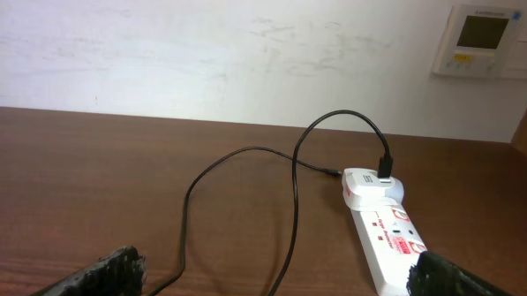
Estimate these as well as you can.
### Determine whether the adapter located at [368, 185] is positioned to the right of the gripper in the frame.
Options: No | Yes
Yes

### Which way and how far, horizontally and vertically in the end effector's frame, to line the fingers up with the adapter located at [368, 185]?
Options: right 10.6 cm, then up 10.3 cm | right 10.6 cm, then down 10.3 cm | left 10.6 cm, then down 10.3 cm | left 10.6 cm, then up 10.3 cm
right 10.6 cm, then down 10.3 cm

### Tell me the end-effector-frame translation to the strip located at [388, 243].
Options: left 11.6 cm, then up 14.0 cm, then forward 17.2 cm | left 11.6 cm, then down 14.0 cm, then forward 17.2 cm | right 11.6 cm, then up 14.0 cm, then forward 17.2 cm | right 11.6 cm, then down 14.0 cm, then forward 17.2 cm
right 11.6 cm, then down 14.0 cm, then forward 17.2 cm

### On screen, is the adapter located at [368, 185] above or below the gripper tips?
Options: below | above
above

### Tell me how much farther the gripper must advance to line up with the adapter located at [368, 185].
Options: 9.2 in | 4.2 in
9.2 in

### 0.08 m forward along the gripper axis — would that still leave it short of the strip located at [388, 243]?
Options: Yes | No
Yes

